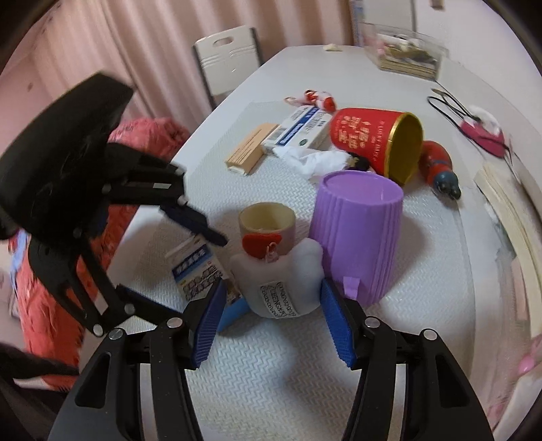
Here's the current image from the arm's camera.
What distance is there between the soft white pouch at pixel (278, 282) and the purple cup at pixel (359, 234)? Answer in a sentence.
The distance of the soft white pouch at pixel (278, 282) from the purple cup at pixel (359, 234) is about 0.050 m.
Estimate the distance between the camera and the purple cup at pixel (359, 234). Answer in a sentence.
The purple cup at pixel (359, 234) sits 0.100 m from the camera.
check: width of the object at pixel (261, 243) < 0.0086 m? Yes or no?
no
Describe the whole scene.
A black robotic gripper with blue fingers reaches over a pale table holding a cluster of small, colorful objects. Among them are cups, packages and a wooden-looking block, with a clear container toward the back. A white chair and a pale curtain are visible in the background.
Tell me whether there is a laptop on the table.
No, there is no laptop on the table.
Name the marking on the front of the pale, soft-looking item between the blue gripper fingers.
A barcode with black lines
Camera distance of the object at pixel (261, 243)? Answer in a sentence.
The camera is separated from the object at pixel (261, 243) by 0.123 m.
